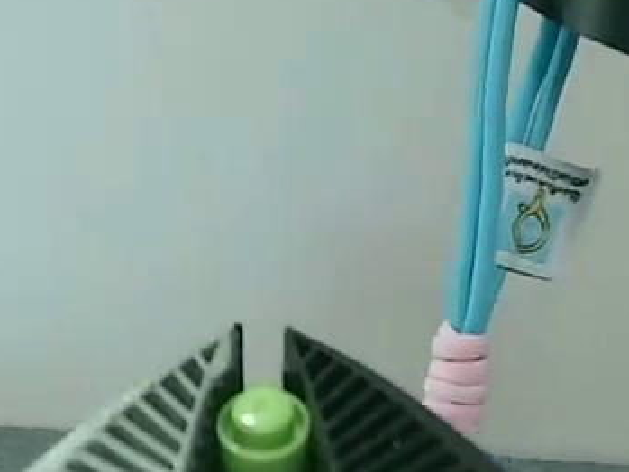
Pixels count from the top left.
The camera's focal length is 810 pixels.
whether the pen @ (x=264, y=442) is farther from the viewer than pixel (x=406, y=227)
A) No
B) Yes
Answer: A
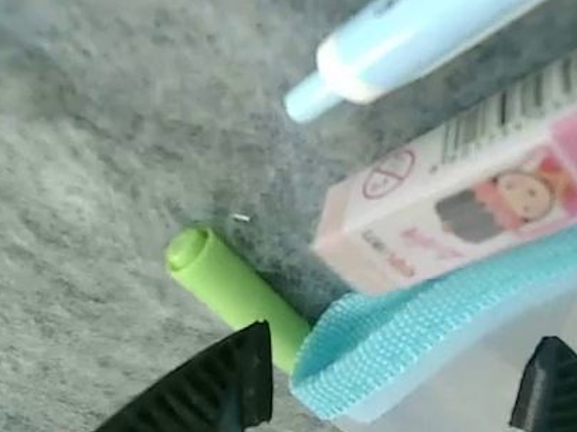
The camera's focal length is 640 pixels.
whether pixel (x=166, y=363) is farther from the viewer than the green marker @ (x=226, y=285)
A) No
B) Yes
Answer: B
